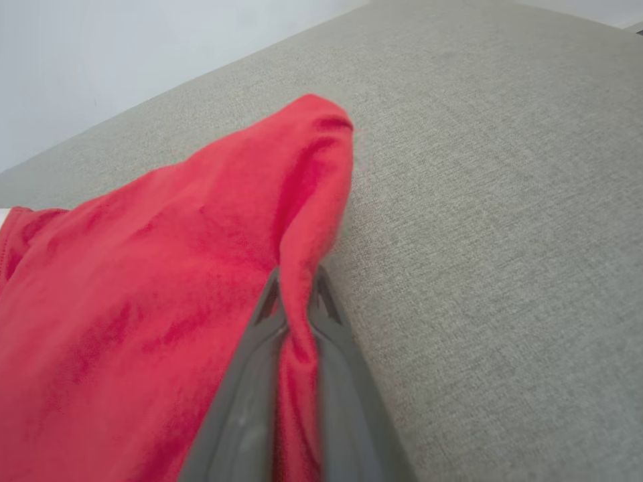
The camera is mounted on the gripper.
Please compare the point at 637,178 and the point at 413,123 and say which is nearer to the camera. point at 637,178
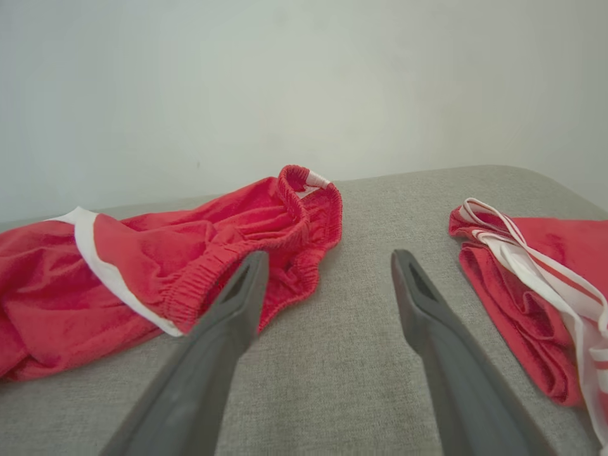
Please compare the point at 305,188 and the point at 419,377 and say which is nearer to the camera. point at 419,377
